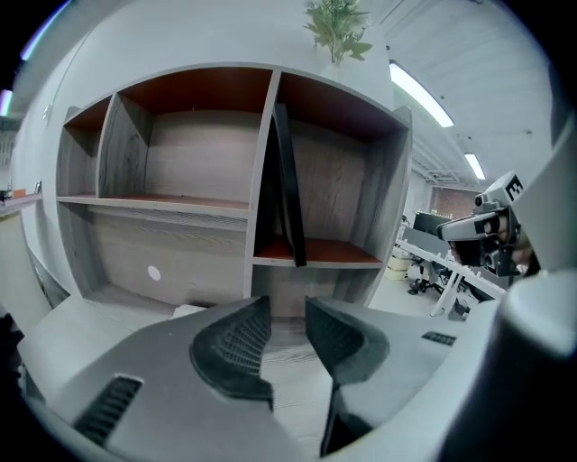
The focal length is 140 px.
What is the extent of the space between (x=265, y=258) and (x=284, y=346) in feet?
0.979

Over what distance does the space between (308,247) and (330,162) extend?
20.5cm

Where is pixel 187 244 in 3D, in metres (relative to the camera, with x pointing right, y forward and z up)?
(-0.261, 0.300, -0.034)

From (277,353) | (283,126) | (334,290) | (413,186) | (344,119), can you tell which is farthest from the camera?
(413,186)

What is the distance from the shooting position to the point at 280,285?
14.49 inches

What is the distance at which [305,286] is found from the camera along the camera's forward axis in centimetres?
38.0

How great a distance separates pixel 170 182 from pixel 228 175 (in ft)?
0.481

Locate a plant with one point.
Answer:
(335, 28)

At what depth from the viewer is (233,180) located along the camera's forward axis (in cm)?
28.0

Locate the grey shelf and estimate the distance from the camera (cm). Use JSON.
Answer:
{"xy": [262, 163], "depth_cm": 16.1}

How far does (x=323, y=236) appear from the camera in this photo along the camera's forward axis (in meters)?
0.345

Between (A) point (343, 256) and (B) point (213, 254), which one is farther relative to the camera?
(B) point (213, 254)

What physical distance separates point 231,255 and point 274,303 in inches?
7.76

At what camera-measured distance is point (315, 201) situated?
1.034 ft

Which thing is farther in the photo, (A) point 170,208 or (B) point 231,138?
(B) point 231,138

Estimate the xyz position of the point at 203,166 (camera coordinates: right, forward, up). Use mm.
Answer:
(-192, 259, 145)

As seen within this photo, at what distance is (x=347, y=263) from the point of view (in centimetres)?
22.0

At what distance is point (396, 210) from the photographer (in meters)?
0.218

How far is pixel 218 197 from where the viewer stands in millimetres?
284
